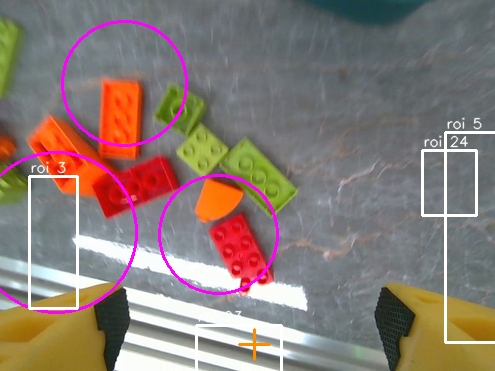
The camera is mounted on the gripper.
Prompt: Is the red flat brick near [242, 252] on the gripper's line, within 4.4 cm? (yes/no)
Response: no

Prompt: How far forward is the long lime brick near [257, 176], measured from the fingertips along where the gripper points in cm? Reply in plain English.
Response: Looks like 16.5 cm.

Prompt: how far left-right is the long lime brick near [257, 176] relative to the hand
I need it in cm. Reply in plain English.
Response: About 0.6 cm right.

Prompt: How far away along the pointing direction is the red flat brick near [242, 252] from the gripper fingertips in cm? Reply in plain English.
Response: 13.6 cm forward.

